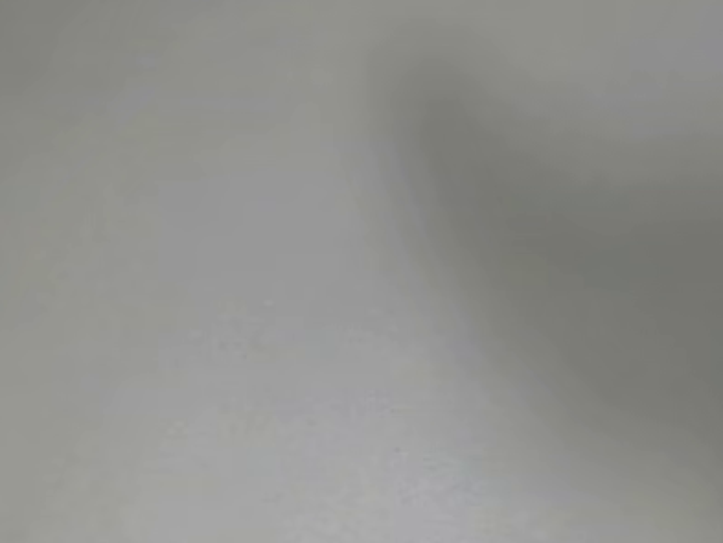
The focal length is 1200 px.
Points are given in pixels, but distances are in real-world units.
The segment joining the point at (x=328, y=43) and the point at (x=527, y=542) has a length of 10.4 centimeters.
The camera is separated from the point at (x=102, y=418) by 24.8 centimeters.
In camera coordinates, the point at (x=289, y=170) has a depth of 24.1 centimeters.
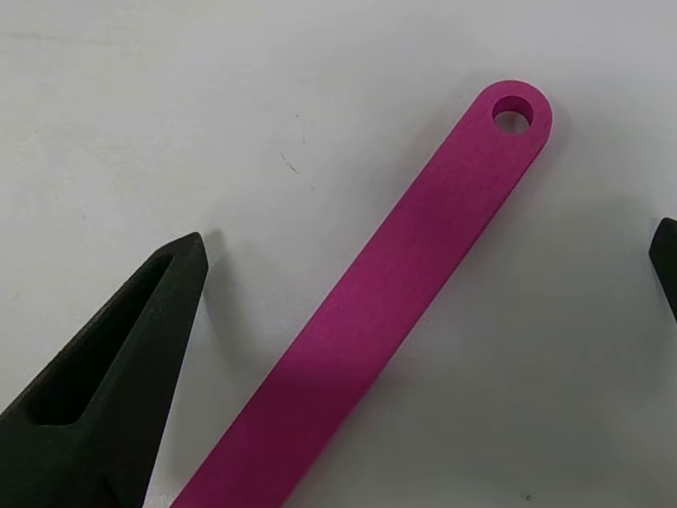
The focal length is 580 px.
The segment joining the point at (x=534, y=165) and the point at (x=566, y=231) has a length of 1.7 centimeters.
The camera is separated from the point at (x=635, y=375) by 11.3 centimeters.
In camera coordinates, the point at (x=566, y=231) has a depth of 12.2 centimeters.
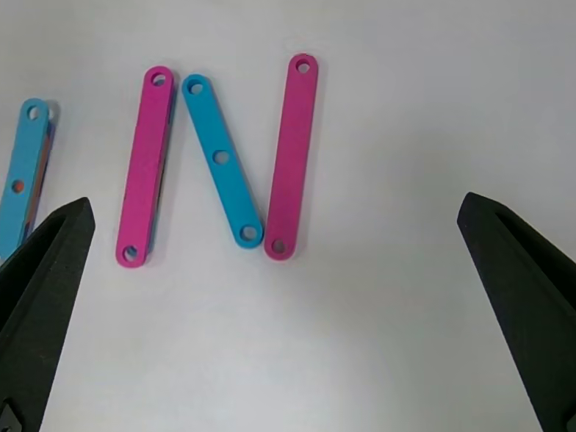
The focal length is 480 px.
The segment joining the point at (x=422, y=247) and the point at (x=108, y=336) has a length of 19.2 centimeters.
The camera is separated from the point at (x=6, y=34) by 33.1 centimeters.
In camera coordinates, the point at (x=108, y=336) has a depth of 28.1 centimeters.
